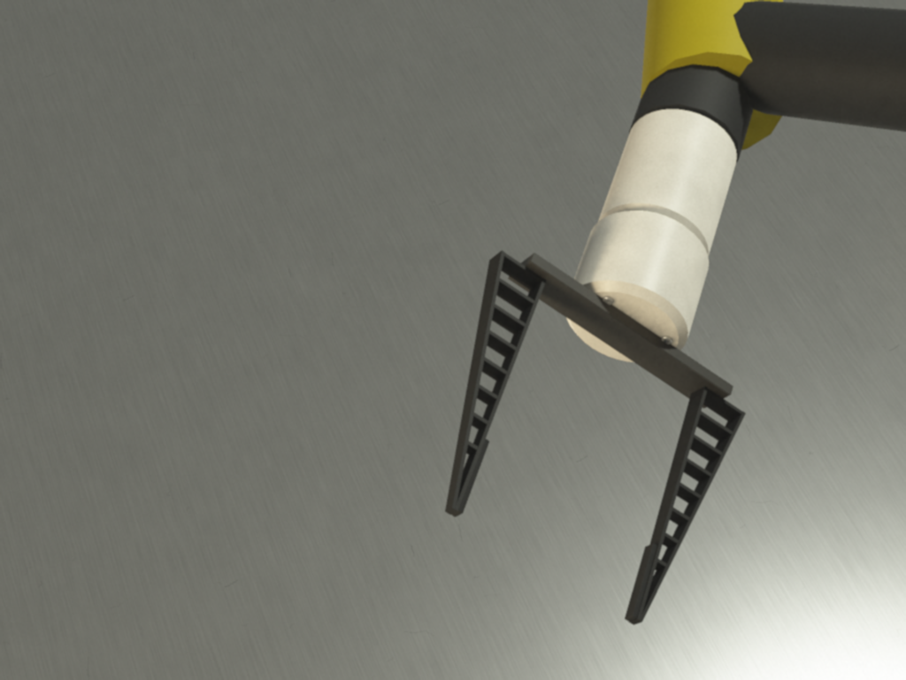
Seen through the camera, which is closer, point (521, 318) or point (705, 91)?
point (521, 318)

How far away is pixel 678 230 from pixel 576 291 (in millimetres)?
59

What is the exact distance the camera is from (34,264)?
1.680m

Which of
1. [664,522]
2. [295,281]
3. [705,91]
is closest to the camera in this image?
[664,522]

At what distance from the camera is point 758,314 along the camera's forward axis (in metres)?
1.650

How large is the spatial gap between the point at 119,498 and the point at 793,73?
0.984 metres

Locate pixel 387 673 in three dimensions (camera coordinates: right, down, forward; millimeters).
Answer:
(-62, 316, 1395)

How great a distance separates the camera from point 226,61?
1.878 meters

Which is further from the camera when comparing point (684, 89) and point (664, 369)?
point (684, 89)

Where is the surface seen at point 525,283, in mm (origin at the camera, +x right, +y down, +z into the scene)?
(33, -25, 656)

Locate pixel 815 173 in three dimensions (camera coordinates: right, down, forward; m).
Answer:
(0.437, -0.200, 1.776)

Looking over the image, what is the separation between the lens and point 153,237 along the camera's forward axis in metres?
1.705

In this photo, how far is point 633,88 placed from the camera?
1859 mm

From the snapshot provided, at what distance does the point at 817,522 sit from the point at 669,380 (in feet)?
2.864

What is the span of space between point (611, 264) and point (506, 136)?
1.167 m

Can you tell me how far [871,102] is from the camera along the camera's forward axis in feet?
2.243

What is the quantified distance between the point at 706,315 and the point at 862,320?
0.572 feet

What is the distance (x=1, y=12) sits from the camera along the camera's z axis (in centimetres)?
192.6

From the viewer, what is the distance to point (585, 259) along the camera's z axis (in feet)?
2.220

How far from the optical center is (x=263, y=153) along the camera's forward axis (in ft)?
5.856

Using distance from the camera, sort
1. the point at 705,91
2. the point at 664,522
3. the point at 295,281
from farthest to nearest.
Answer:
the point at 295,281, the point at 705,91, the point at 664,522

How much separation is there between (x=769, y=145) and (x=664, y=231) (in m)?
1.186
